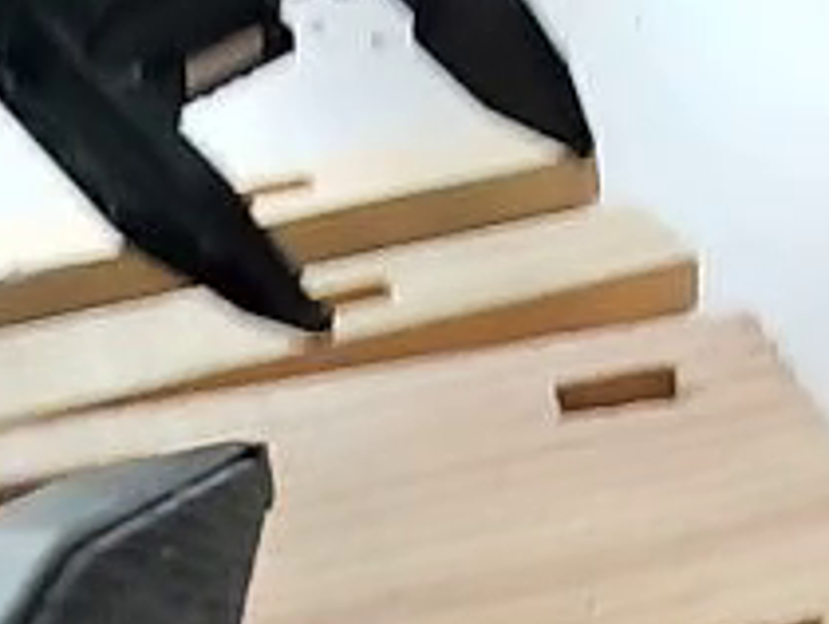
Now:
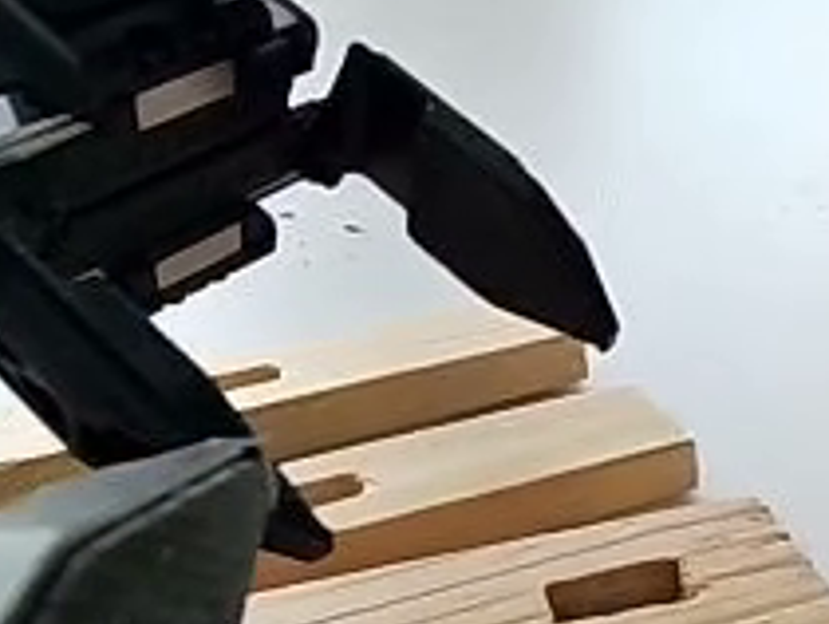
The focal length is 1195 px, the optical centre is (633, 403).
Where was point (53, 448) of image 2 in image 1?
[105, 241]
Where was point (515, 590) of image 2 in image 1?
[527, 387]
